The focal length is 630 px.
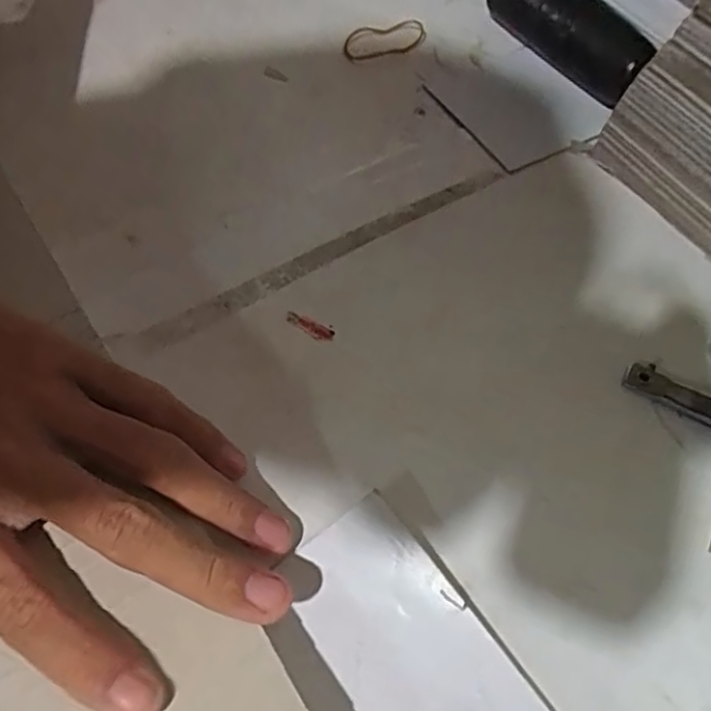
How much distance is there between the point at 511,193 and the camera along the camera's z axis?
31.1cm

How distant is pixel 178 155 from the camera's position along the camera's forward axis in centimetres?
31.3

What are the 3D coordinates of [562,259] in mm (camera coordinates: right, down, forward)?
(94, -43, 289)

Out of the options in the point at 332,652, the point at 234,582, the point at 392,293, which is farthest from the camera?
the point at 392,293

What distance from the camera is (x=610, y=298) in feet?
0.924

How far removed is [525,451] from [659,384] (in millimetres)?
63

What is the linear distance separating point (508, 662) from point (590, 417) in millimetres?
101

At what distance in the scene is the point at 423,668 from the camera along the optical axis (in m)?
0.205

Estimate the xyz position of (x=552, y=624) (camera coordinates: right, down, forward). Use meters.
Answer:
(0.066, 0.091, 0.217)

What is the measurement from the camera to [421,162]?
0.318 meters

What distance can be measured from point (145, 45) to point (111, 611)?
0.962 feet

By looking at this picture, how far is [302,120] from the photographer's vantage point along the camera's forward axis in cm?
32.9

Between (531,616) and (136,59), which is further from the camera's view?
(136,59)

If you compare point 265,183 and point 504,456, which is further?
point 265,183

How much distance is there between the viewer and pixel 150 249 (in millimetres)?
283

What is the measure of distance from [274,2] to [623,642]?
1.190ft

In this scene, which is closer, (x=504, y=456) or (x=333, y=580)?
(x=333, y=580)

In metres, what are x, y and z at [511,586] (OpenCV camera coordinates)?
(0.054, 0.080, 0.222)

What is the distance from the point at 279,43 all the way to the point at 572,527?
29.4 cm

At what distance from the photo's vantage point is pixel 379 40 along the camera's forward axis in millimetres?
351

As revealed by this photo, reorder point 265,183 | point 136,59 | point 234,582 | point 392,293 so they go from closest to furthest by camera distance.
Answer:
1. point 234,582
2. point 392,293
3. point 265,183
4. point 136,59

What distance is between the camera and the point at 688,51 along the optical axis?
0.874ft

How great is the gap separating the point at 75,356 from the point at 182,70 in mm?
200
